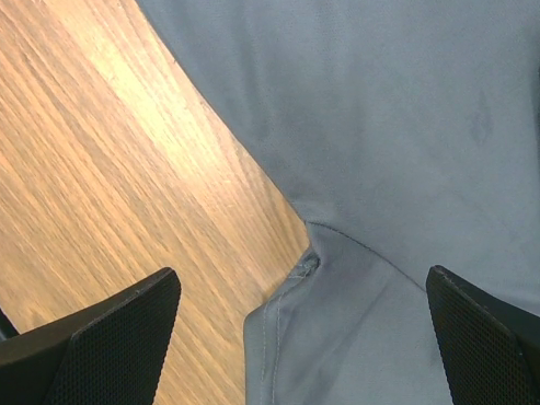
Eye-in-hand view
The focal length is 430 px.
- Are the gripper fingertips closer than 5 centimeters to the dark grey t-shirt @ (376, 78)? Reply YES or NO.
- NO
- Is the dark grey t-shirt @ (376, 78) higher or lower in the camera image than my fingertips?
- higher
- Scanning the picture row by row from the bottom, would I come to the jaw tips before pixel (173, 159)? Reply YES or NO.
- YES
